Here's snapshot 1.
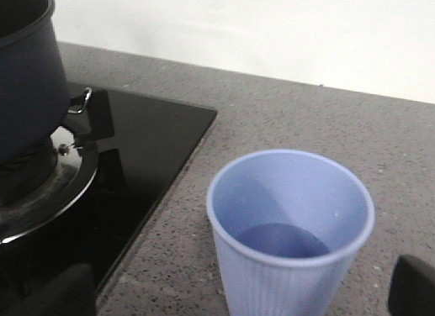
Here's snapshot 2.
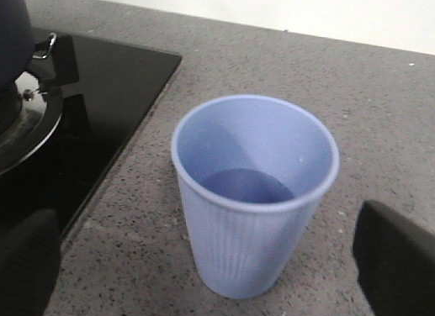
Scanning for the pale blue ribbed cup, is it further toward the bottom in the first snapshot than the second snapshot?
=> yes
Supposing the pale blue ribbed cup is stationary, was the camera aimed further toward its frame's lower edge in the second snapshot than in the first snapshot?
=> yes
